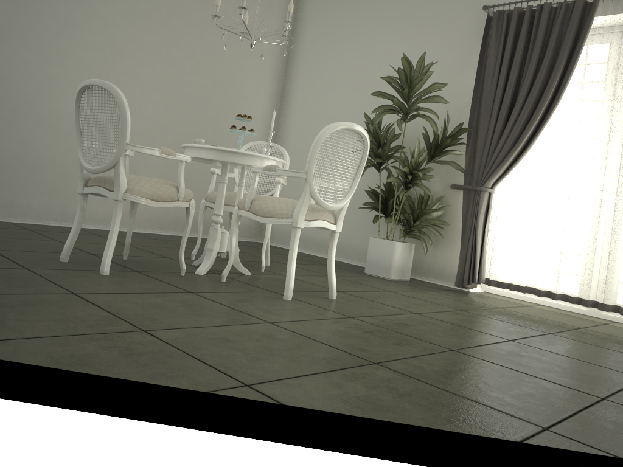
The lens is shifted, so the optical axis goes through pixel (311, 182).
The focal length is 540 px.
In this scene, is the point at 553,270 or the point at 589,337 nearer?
the point at 589,337

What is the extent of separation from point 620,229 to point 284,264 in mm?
2724

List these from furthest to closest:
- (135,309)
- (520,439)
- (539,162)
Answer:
(539,162), (135,309), (520,439)

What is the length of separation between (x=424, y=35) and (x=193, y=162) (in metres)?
2.94

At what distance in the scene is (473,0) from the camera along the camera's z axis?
5369 millimetres

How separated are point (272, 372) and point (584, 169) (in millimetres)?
3677

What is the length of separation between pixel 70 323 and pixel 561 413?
1.68 m

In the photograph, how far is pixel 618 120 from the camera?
14.0ft

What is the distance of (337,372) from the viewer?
5.88 ft

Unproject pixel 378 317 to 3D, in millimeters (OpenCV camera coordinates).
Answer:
(361, 732, 2913)

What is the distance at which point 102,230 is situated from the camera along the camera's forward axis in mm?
5428

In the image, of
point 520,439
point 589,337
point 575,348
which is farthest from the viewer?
point 589,337

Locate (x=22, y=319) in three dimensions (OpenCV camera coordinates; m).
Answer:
(-0.99, 0.47, 1.85)

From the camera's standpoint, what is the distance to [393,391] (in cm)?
169

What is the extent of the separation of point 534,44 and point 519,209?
1442 mm

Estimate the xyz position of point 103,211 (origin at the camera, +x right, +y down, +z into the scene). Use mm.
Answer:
(-2135, 299, 5503)

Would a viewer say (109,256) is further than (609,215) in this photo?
No

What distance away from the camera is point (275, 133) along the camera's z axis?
711 centimetres

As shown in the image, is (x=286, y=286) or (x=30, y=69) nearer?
(x=286, y=286)

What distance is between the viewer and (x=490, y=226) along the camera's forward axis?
16.1 feet

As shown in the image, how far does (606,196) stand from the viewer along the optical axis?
4224 millimetres

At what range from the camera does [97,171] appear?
301cm

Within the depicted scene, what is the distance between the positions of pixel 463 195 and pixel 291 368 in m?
3.55
